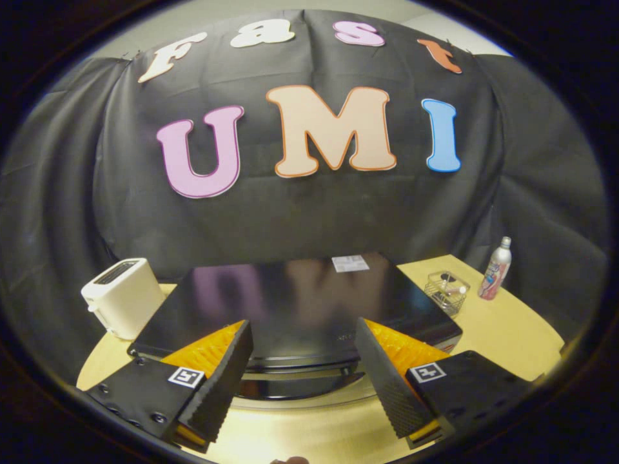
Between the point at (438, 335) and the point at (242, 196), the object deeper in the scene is the point at (242, 196).
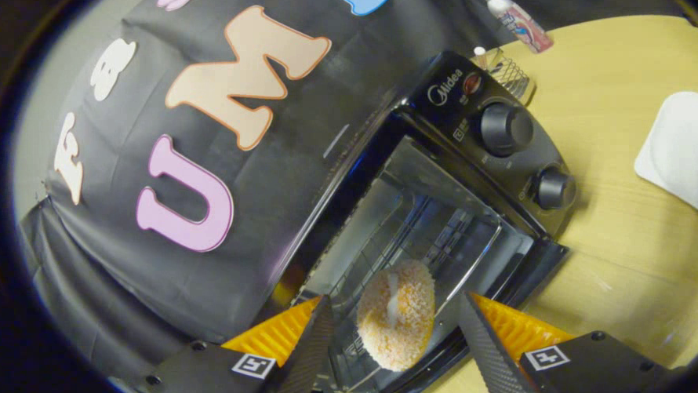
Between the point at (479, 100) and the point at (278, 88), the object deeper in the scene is the point at (278, 88).
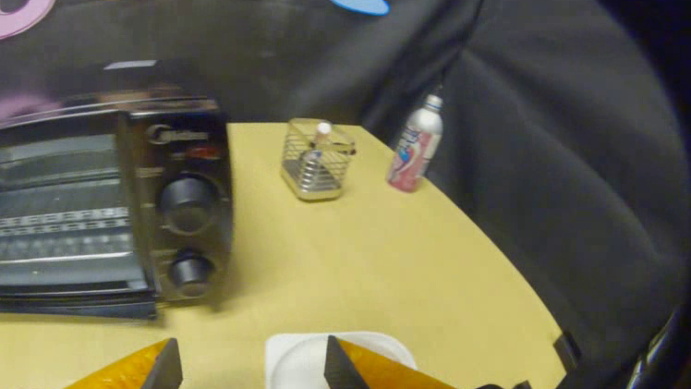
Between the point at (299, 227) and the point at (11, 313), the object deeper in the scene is the point at (299, 227).
